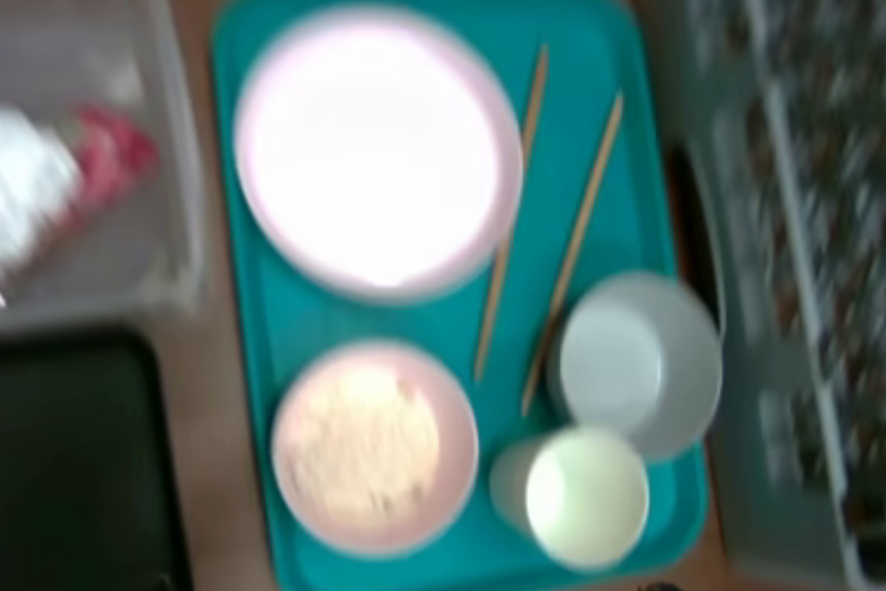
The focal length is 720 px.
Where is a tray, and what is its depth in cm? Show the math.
Pixel: (479, 567)
Edge pixels: (241, 316), (672, 254)
Apparent size = sqrt((672 - 241)^2 + (316 - 254)^2) = 435 px
True size ≈ 30.3 cm
Distance from the camera = focal length * true size / apparent size = 720 * 30.3 / 435 = 50.2 cm
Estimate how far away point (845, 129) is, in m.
0.558
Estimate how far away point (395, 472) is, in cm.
44.8
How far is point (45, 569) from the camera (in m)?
0.407
